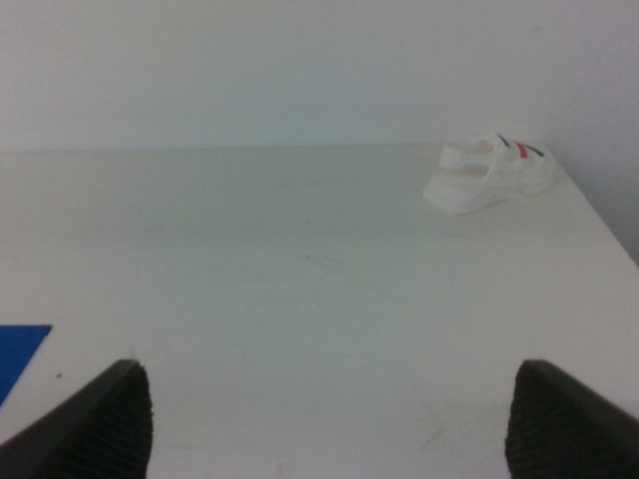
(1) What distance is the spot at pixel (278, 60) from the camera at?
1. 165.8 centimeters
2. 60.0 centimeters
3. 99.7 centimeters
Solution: 2. 60.0 centimeters
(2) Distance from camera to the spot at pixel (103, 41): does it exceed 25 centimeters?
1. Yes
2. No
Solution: 1. Yes
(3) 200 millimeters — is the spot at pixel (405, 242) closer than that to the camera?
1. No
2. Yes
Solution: 1. No
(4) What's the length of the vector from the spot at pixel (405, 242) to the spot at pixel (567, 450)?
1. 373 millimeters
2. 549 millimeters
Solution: 1. 373 millimeters
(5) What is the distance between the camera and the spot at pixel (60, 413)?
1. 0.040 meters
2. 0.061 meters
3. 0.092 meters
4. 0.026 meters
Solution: 3. 0.092 meters
